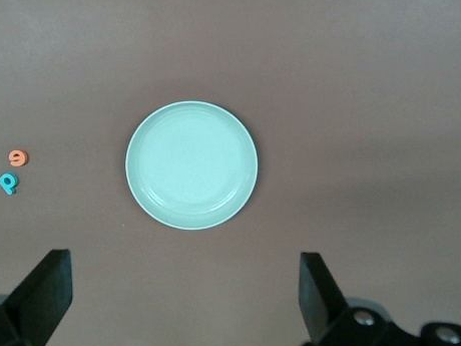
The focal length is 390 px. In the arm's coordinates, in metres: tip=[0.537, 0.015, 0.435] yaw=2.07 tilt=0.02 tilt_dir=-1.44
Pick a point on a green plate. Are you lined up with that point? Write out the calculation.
Green plate: at (190, 158)
Where the gripper would land: (211, 128)
Offset right in the picture ≈ -0.033 m
Offset up in the picture ≈ -0.047 m
Picture right, in the arm's axes = (cos(yaw), sin(yaw)) = (cos(2.07), sin(2.07)) = (-0.479, 0.878)
Picture up, in the arm's axes = (-sin(yaw), cos(yaw)) = (-0.878, -0.479)
Move = offset right × picture right + offset up × picture up = -0.033 × (-0.479, 0.878) + (-0.047) × (-0.878, -0.479) = (0.057, -0.006) m
Target = tip + move = (0.537, 0.015) + (0.057, -0.006) = (0.594, 0.009) m
Distance to move = √(0.057² + (-0.006)²) = 0.057 m
Lined up (within 0.02 m)? 0.057 ≥ 0.02, so no
